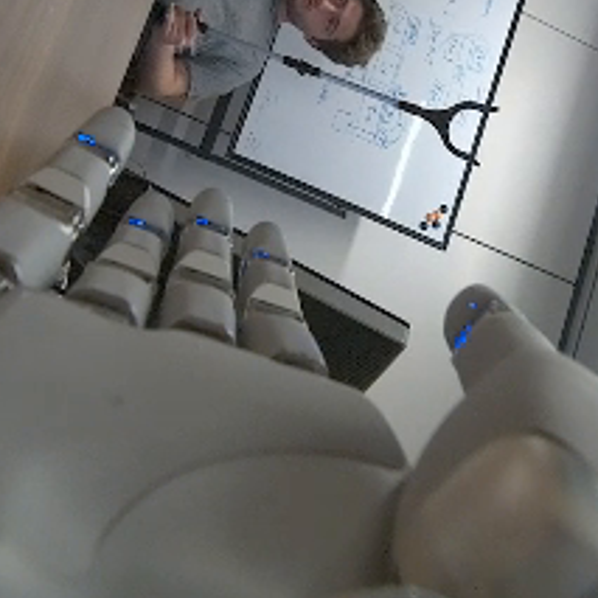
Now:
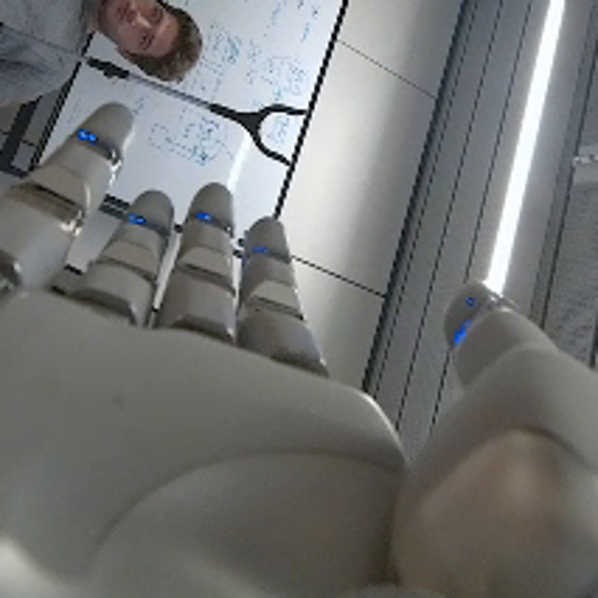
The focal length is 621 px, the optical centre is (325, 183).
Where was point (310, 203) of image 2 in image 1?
[493, 186]
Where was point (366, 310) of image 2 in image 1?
[555, 298]
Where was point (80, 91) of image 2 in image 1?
[268, 82]
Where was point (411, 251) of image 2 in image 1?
out of view
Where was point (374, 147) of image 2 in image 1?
[562, 124]
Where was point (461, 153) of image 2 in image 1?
out of view
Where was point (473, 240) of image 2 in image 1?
out of view
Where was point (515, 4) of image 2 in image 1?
out of view
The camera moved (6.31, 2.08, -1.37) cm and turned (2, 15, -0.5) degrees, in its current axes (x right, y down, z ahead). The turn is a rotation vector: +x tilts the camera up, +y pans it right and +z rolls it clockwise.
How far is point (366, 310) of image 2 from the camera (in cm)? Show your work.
Match in image 1: (555, 298)
Lens distortion: small, but non-square pixels can throw off triangulation
Estimated depth ~ 257.3 cm
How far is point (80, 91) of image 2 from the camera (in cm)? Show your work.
Match in image 1: (268, 82)
Lens distortion: small, but non-square pixels can throw off triangulation
Estimated depth ~ 195.3 cm
